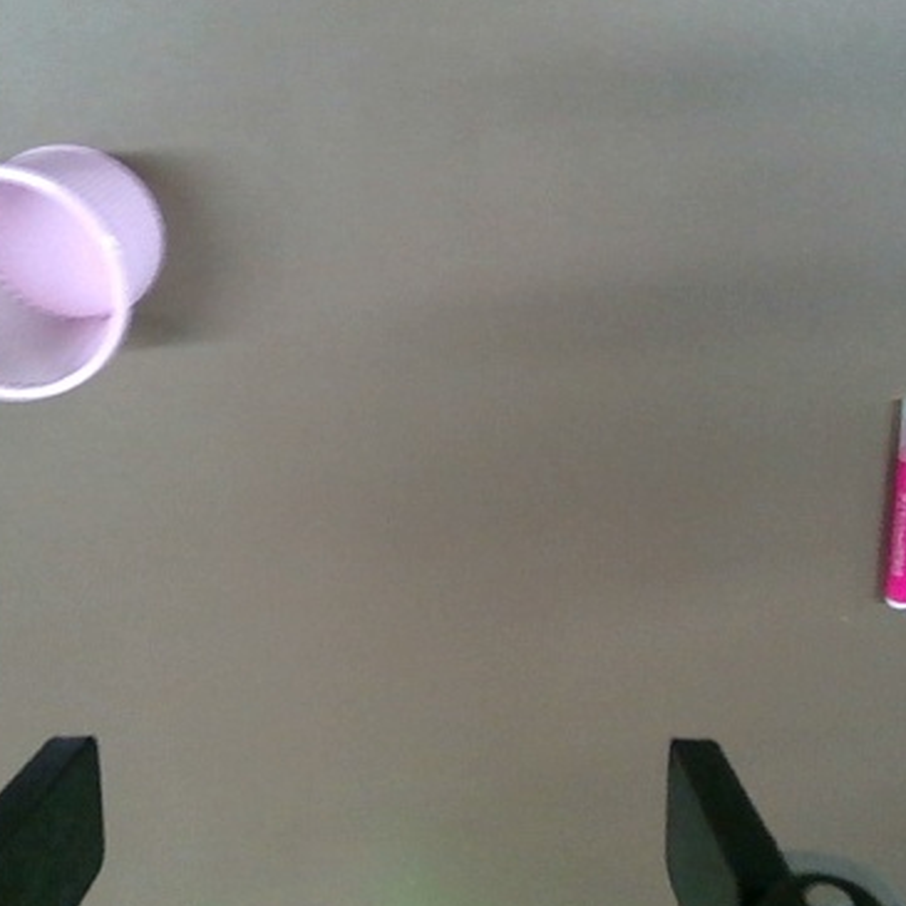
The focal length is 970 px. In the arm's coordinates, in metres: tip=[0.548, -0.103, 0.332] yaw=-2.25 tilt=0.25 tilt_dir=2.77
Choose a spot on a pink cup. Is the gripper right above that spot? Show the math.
Pink cup: pixel (18, 264)
Where the gripper would land: (372, 344)
Offset right in the image ≈ -0.162 m
Offset up in the image ≈ 0.048 m
Image right, in the arm's axes = (cos(yaw), sin(yaw)) = (cos(-2.25), sin(-2.25)) = (-0.628, -0.778)
Image up, in the arm's axes = (-sin(yaw), cos(yaw)) = (0.778, -0.628)
Move = offset right * image right + offset up * image up = -0.162 * (-0.628, -0.778) + 0.048 * (0.778, -0.628) = (0.139, 0.096) m
Target = tip + move = (0.548, -0.103) + (0.139, 0.096) = (0.687, -0.007) m
Distance to move = sqrt(0.139^2 + 0.096^2) = 0.169 m
Lined up (within 0.02 m)? 0.169 >= 0.02, so no
